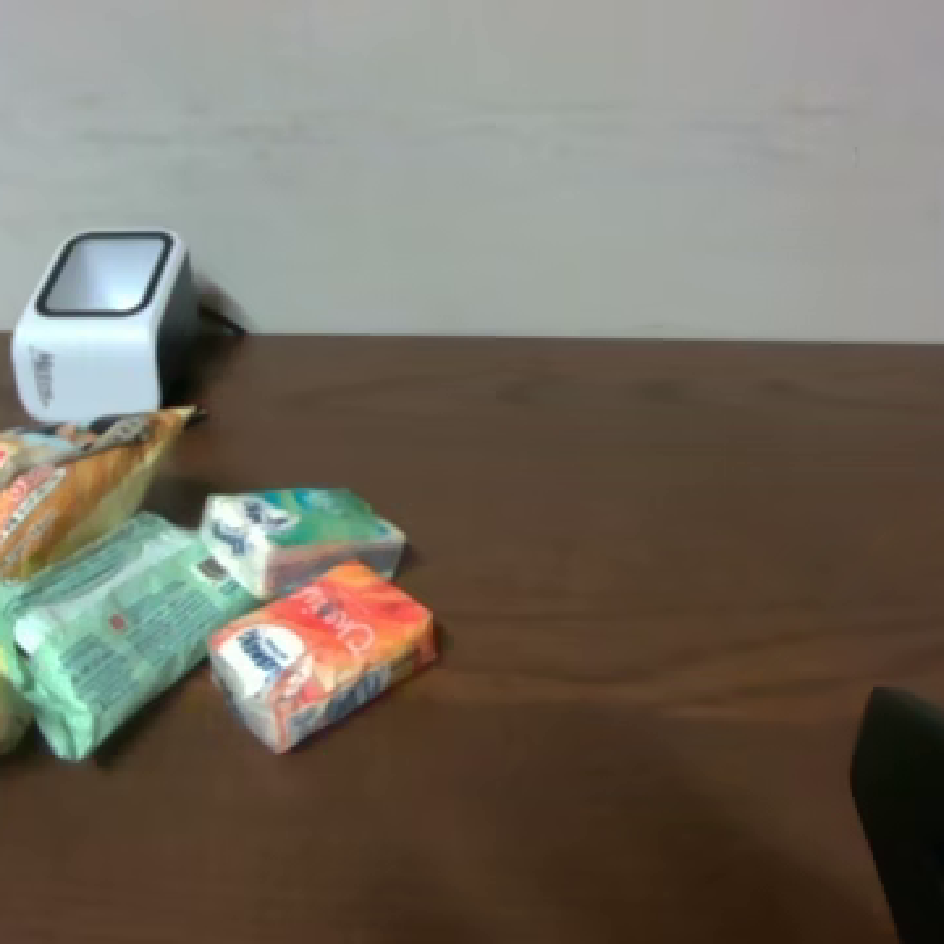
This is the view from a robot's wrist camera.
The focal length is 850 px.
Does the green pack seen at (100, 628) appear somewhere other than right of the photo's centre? yes
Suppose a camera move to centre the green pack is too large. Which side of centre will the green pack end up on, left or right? right
